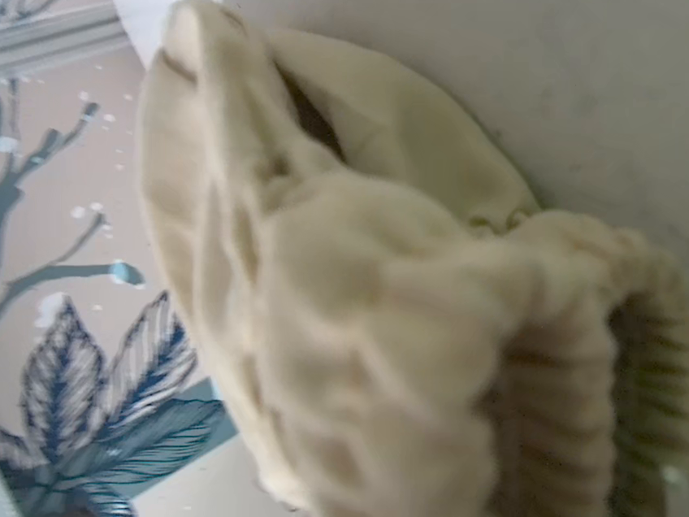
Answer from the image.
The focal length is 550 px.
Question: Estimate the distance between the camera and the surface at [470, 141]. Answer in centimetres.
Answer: About 8.9 cm

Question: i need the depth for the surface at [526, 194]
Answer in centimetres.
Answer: About 8.4 cm

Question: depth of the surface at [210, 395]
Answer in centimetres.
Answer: About 82.7 cm

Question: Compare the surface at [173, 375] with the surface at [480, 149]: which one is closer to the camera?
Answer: The surface at [480, 149]

